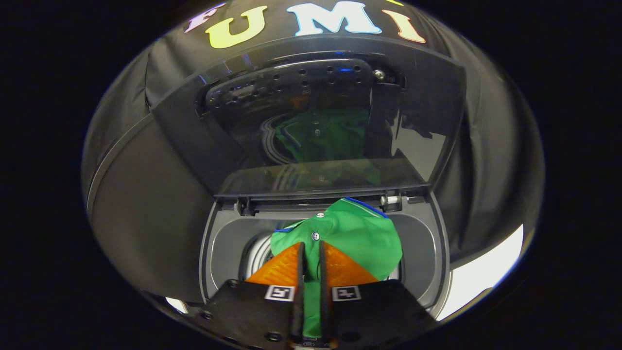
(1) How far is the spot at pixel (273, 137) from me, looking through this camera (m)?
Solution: About 0.170 metres.
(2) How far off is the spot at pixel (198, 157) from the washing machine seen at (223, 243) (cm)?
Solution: It comes to 18.0 centimetres.
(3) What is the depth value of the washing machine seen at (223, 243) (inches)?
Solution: Looks like 9.4 inches.
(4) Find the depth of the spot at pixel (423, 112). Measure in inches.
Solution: 5.2 inches.
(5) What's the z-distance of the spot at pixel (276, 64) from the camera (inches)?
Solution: Approximately 3.9 inches.
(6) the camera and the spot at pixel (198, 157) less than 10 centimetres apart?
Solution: no
